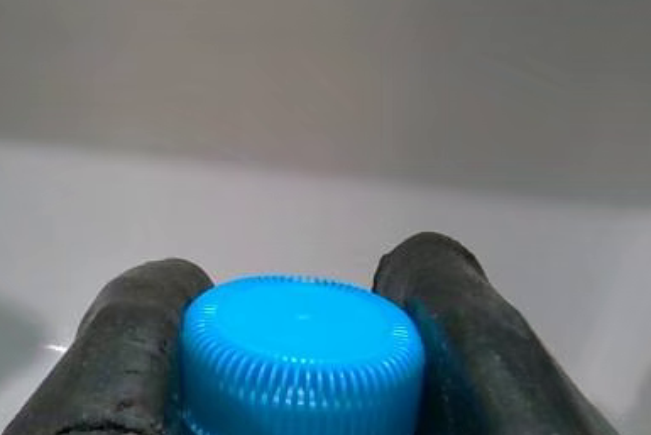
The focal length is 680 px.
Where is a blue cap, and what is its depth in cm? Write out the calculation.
Position in the image: (303, 369)
Opposite edges: (183, 387), (420, 387)
Size in the image = 420 - 183 = 237 px
Physical size ~ 2.5 cm
Depth = focal length * physical size / size in the image = 680 * 2.5 / 237 = 7.2 cm
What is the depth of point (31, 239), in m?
0.25
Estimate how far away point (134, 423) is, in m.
0.06
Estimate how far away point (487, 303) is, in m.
0.07
